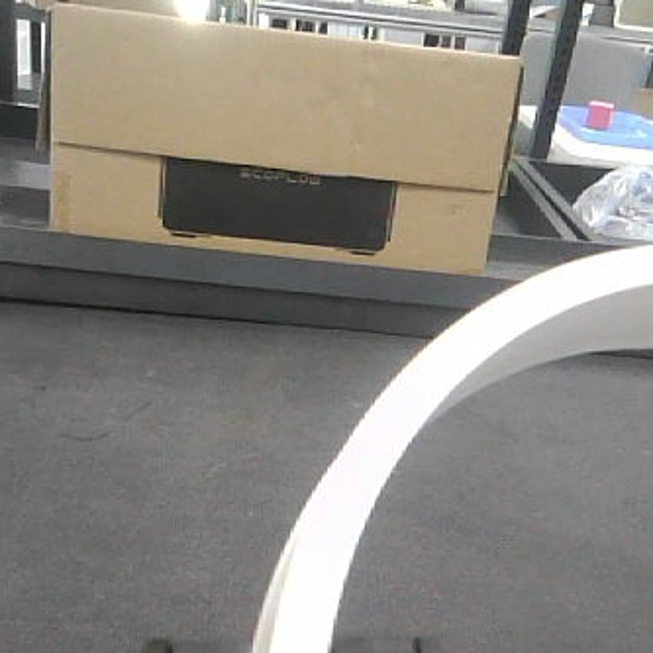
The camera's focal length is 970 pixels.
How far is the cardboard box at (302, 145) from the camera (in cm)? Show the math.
Real size ≈ 46.1 cm
Edges: (51, 116), (503, 170)
Apparent size = √((503 - 51)² + (170 - 116)²) = 455 px
Distance = focal length · real size / apparent size = 970 · 46.1 / 455 = 98.3 cm
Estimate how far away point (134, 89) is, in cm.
96.3
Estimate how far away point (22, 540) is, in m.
0.683
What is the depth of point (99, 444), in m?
0.807
